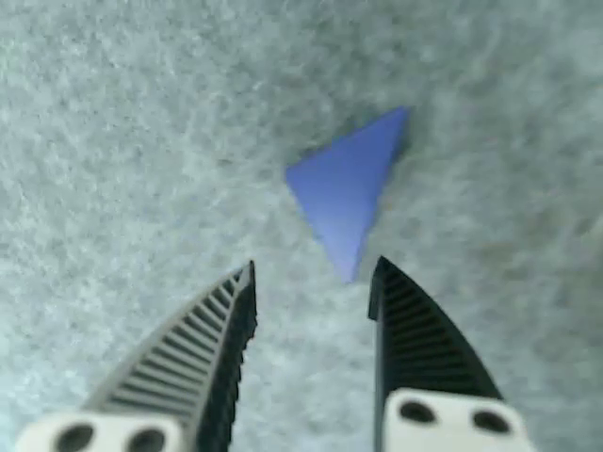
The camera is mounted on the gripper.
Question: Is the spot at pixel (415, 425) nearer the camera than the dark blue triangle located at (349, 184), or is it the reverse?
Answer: The spot at pixel (415, 425).

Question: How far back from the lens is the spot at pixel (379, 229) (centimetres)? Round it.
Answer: 15 cm.

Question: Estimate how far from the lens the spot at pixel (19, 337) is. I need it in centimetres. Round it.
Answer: 19 cm.

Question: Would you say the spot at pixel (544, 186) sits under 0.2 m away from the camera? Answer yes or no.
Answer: Yes.

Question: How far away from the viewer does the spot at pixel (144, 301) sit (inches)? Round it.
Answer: 7 in.

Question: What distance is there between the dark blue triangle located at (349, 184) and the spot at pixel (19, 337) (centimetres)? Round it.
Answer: 16 cm.

